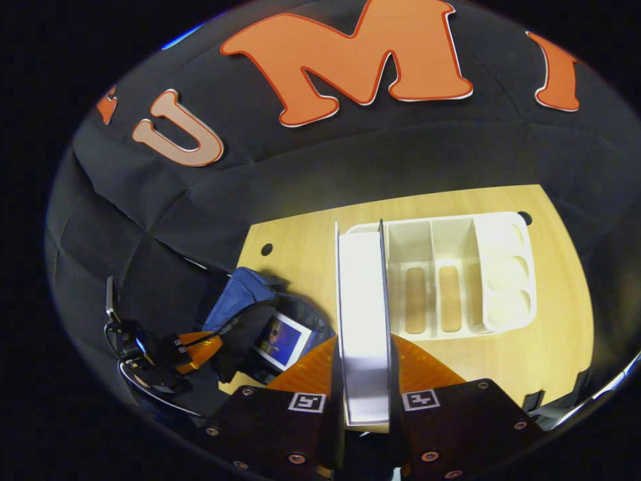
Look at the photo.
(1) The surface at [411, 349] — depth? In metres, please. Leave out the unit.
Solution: 0.104
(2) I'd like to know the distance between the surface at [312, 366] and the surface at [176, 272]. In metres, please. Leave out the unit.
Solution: 0.833
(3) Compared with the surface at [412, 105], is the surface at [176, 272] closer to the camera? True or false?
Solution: False.
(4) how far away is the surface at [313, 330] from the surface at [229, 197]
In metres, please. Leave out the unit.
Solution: 0.525
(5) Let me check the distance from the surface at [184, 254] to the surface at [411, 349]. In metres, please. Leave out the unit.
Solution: 0.973
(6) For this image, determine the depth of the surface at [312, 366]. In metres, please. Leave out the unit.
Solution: 0.098
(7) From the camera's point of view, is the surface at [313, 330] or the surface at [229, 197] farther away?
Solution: surface at [229, 197]
